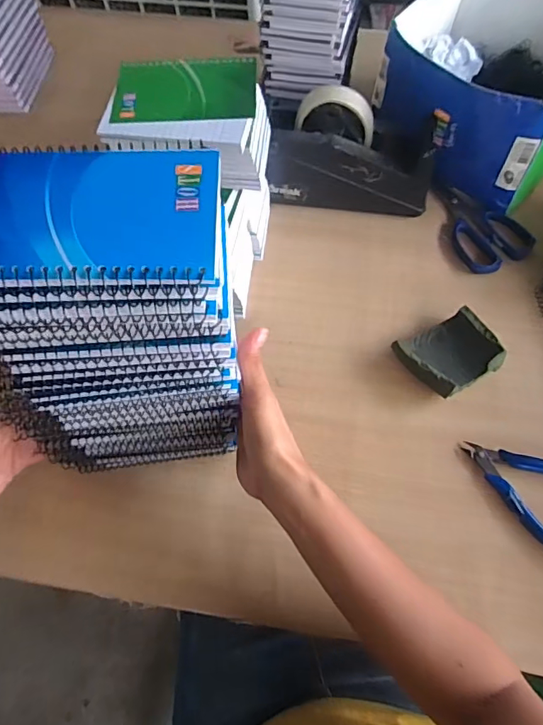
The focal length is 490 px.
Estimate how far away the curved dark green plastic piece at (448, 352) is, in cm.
48.6
